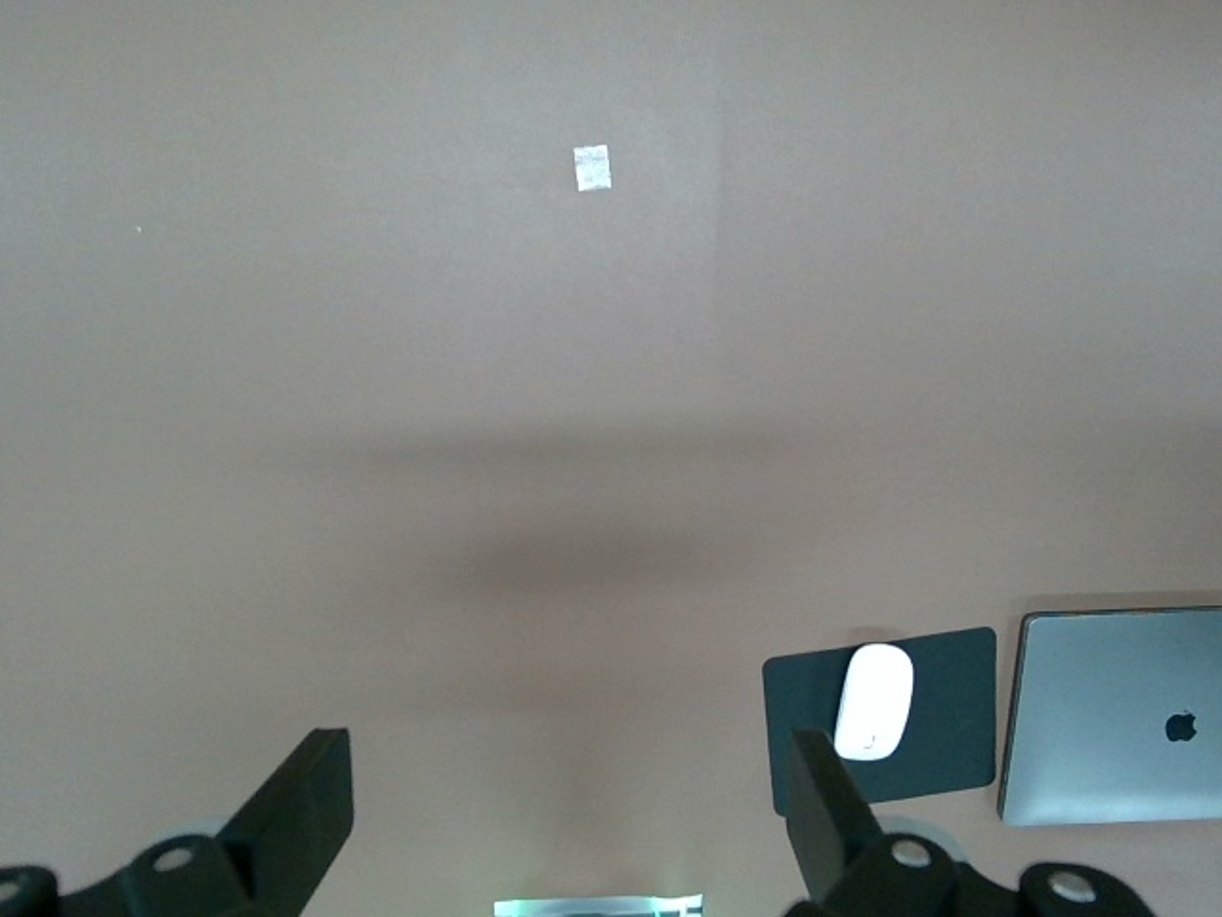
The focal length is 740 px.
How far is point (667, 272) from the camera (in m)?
0.554
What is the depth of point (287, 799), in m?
0.122
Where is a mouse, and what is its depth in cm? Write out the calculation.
Pixel: (875, 698)
Opposite edges: (843, 697), (908, 709)
Span in pixels = √((908 − 843)² + (709 − 697)²) = 66 px
Physical span ≈ 6.0 cm
Depth = focal length × physical span ÷ span in pixels = 740 × 6.0 ÷ 66 = 67.3 cm
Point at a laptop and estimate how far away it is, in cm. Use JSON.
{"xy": [1114, 740], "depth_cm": 66.1}
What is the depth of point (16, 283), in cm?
53.5
